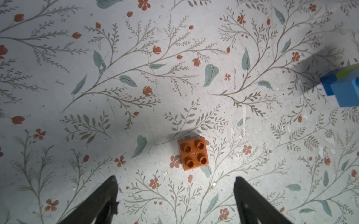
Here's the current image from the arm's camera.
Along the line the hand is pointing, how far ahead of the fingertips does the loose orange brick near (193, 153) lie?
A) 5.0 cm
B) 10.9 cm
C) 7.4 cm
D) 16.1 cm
A) 5.0 cm
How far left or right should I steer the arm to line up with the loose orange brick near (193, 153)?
1.7 cm to the right
